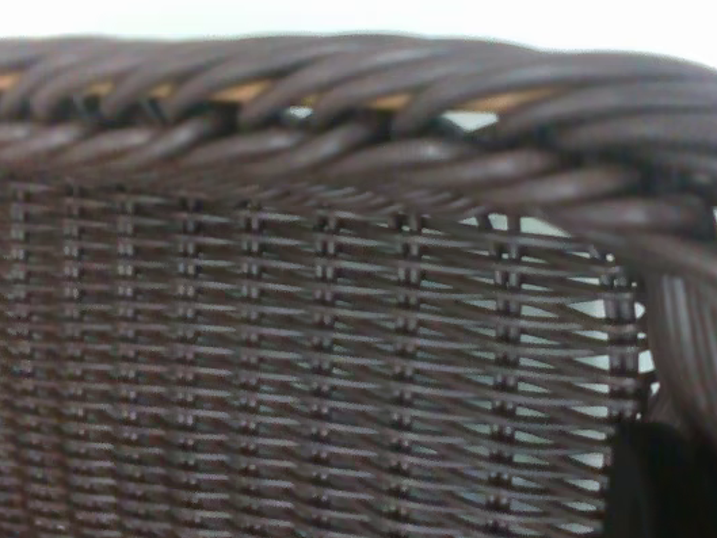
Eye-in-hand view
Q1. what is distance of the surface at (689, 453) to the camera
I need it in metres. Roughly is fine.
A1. Its depth is about 0.11 m.

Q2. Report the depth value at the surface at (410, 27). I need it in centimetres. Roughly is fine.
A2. Estimated at 23 cm.

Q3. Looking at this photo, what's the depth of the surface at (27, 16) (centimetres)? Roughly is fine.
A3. 29 cm from the camera.

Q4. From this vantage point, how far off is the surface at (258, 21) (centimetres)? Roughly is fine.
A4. About 25 cm from the camera.

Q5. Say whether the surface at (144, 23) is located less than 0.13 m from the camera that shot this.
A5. No.

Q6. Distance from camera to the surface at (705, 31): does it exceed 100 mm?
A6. Yes.

